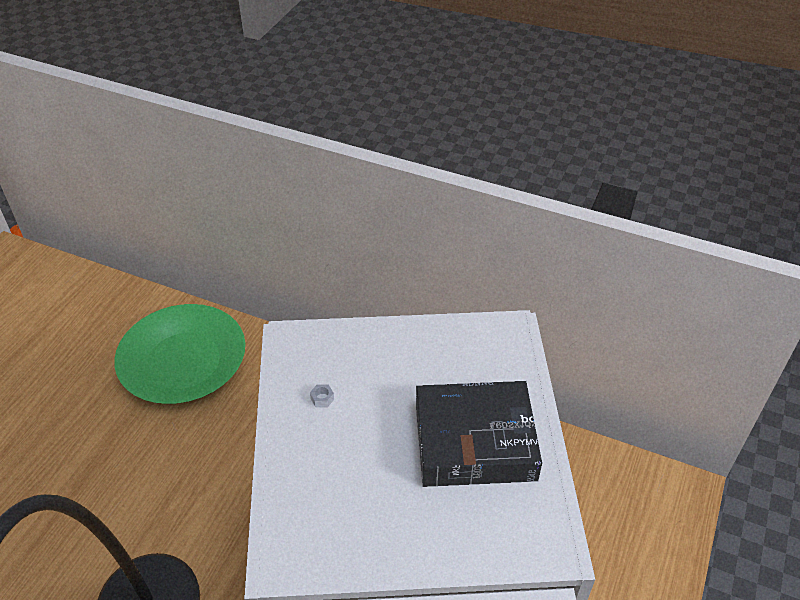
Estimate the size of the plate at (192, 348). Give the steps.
Actual size ≈ 17.9 cm
Edge pixels: (116, 374), (242, 332)
Size in pixels = √((242 - 116)² + (374 - 332)²) = 133 px
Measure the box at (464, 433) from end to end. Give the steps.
Actual size ≈ 8.4 cm
Edge pixels: (418, 436), (535, 430)
Size in pixels = √((535 - 418)² + (436 - 430)²) = 117 px
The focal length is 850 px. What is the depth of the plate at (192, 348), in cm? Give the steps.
Distance from the camera = focal length · actual size / size in pixels = 850 · 17.9 / 133 = 114.4 cm
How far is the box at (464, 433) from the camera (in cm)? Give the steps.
Distance from the camera = focal length · actual size / size in pixels = 850 · 8.4 / 117 = 61.0 cm
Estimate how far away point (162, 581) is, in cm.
96.4
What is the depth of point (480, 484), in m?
0.61
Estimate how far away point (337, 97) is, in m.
3.31
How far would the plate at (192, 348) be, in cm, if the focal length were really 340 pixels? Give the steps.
Distance from the camera = focal length · actual size / size in pixels = 340 · 17.9 / 133 = 45.8 cm
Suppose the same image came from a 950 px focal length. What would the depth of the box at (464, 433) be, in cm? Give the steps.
Distance from the camera = focal length · actual size / size in pixels = 950 · 8.4 / 117 = 68.2 cm
